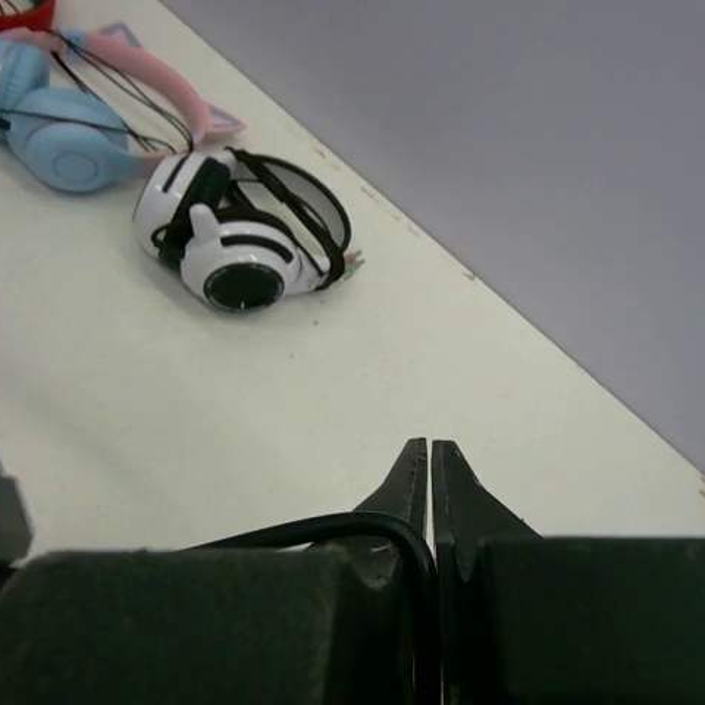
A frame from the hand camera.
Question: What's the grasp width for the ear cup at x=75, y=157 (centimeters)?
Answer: 8.5 cm

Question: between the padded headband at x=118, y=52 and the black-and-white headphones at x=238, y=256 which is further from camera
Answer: The padded headband

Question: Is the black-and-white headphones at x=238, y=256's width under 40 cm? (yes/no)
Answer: Yes

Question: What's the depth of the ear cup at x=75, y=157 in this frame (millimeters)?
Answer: 469 mm

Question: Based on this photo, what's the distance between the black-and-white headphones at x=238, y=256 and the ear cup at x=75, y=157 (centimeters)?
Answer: 16.2 cm

